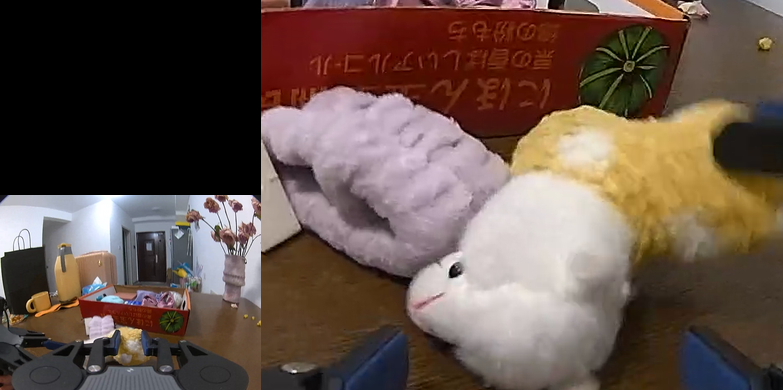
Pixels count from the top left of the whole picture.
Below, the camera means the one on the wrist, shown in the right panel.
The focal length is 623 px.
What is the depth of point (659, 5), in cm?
35.2
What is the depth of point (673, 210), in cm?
18.1
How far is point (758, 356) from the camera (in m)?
0.210
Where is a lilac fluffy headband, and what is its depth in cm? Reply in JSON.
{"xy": [376, 178], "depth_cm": 18.9}
